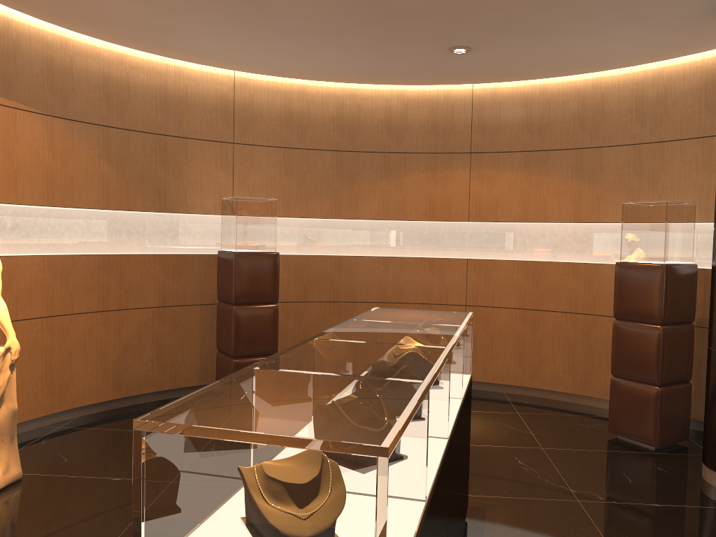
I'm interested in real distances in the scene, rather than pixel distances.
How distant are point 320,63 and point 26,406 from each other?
3.97 m

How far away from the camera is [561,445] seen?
5040 millimetres

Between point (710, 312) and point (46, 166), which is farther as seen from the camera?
point (46, 166)

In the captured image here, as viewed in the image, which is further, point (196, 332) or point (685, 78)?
point (196, 332)

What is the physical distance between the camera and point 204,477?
1383mm

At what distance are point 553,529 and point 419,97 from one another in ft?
15.4

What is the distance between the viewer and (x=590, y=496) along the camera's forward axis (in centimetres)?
405

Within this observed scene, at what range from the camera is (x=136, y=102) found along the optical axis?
577 cm

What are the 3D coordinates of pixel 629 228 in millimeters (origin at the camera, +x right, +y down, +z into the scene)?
(2256, -334, 5151)

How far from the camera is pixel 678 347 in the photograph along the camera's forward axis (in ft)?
16.3

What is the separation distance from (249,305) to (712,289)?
3.75 meters

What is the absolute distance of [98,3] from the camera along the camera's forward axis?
4.52 meters

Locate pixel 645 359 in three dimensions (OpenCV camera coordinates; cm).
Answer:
(231, 73, 499)

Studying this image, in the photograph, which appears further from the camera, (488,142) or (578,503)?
(488,142)

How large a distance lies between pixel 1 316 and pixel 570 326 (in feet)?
16.6

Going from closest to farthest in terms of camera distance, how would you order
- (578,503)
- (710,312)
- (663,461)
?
(578,503) → (710,312) → (663,461)

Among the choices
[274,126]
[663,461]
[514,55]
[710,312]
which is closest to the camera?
[710,312]

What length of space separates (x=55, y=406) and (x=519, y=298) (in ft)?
15.0

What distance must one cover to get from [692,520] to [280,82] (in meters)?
5.33

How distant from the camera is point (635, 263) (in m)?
5.08

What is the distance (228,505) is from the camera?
1371 millimetres

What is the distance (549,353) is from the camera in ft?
21.2

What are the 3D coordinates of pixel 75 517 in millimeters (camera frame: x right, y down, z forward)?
(-1629, 1439, 3580)
